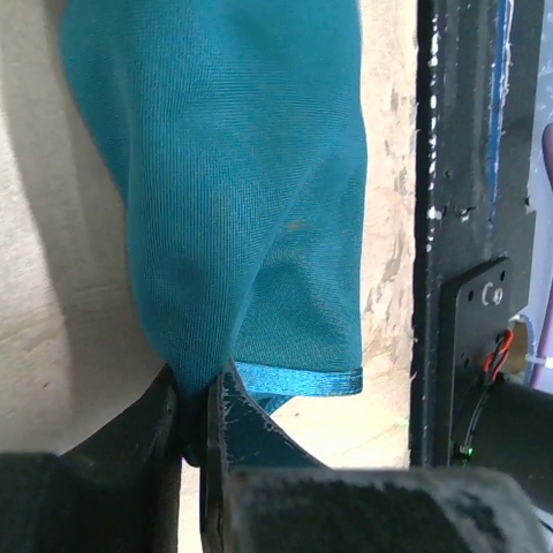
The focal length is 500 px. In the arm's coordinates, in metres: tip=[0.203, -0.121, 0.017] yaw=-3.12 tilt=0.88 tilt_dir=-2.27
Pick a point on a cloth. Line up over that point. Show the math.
Cloth: at (213, 81)
Where the gripper would land: (185, 355)
Offset right in the image ≈ -0.008 m (measured in the arm's xy plane; from this camera angle, the point appears right of the landing spot)
Offset up in the image ≈ 0.077 m
Image right, in the arm's axes = (cos(yaw), sin(yaw)) = (cos(-3.12), sin(-3.12)) = (-1.000, -0.022)
Image up, in the arm's axes = (-sin(yaw), cos(yaw)) = (0.022, -1.000)
Move = offset right * image right + offset up * image up = -0.008 * (-1.000, -0.022) + 0.077 * (0.022, -1.000) = (0.010, -0.077) m
Goal = tip + move = (0.203, -0.121) + (0.010, -0.077) = (0.213, -0.198) m
Length of the move = sqrt(0.010^2 + (-0.077)^2) = 0.078 m
Lined up before the move (within 0.02 m)? 0.078 >= 0.02, so no
